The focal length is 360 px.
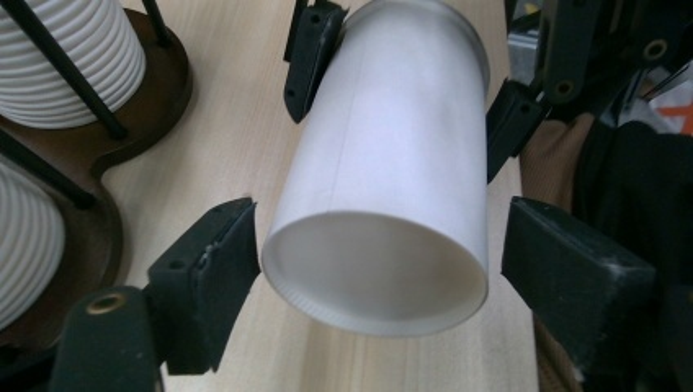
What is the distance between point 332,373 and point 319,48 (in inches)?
5.18

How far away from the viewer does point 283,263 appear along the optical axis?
0.281ft

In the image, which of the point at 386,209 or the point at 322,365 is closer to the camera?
the point at 386,209

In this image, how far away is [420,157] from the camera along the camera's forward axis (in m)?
0.076

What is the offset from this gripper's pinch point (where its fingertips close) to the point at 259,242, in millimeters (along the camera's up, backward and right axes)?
(-15, -61, -53)

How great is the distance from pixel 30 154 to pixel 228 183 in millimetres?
79

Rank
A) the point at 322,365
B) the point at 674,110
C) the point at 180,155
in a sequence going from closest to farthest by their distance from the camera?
the point at 322,365, the point at 180,155, the point at 674,110

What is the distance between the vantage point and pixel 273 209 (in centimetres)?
18.2

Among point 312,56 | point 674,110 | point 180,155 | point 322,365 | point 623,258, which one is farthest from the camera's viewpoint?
point 674,110

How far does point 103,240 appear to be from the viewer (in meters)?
0.155

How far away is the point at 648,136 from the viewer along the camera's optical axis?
0.281 m

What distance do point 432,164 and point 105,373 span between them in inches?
2.60

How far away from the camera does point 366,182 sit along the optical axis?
0.231 feet

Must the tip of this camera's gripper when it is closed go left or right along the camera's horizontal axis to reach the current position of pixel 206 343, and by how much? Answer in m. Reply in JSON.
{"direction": "left", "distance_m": 0.037}

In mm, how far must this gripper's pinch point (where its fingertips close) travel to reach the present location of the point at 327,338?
76

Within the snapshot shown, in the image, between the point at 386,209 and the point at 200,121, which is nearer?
the point at 386,209

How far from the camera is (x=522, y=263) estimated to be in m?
0.089

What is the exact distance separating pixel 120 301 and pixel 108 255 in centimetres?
11.0

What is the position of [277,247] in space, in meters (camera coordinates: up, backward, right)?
(-0.012, -0.081, -0.016)

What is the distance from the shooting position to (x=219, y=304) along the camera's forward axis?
0.076 meters

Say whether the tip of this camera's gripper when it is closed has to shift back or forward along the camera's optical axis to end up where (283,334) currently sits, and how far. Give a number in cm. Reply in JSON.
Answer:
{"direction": "forward", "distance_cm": 4.5}

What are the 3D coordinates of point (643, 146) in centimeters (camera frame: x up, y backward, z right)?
(3.9, -27.5, 23.2)

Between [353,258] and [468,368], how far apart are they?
117 mm

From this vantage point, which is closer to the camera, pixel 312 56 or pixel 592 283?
pixel 592 283

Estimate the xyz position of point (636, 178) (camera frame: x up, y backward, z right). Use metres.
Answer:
(0.013, -0.263, 0.217)

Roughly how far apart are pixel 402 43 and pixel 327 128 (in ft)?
0.126

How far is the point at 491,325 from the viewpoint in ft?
0.560
